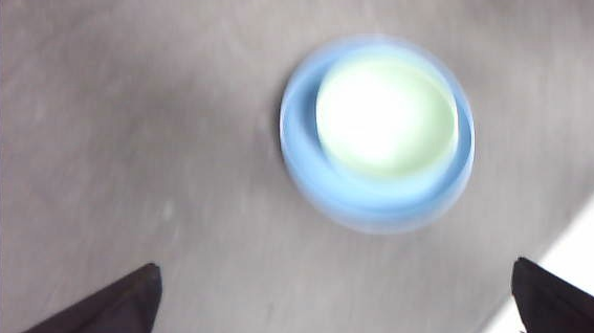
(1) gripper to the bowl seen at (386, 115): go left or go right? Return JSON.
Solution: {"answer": "right"}
